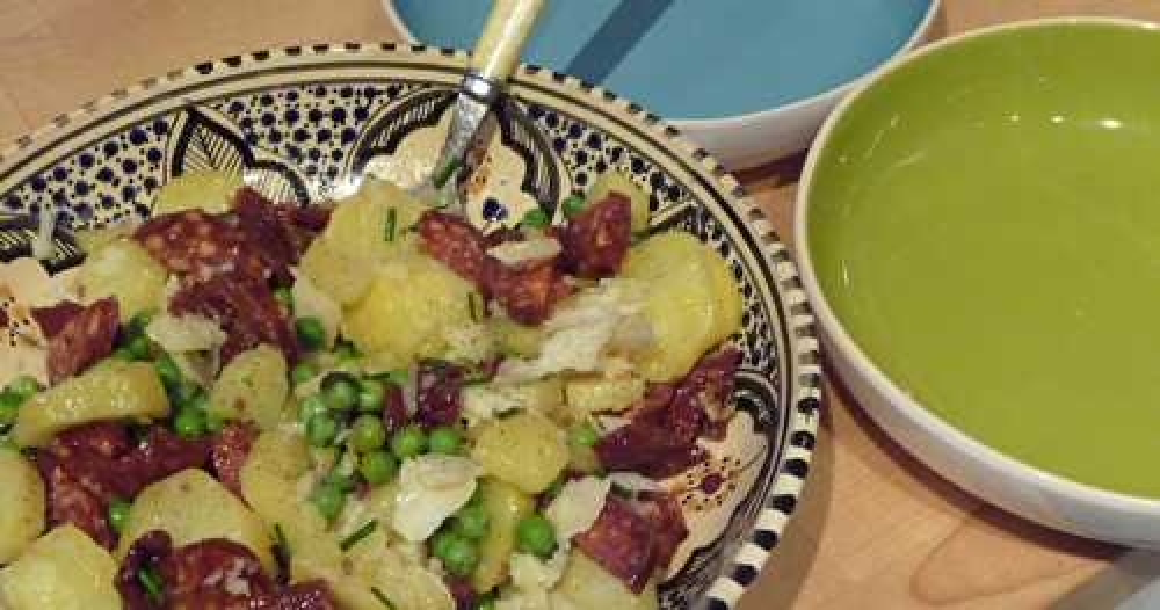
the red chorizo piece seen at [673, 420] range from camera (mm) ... 483
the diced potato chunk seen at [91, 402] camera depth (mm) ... 469
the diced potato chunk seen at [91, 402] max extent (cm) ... 3.7
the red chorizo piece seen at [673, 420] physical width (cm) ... 2.2
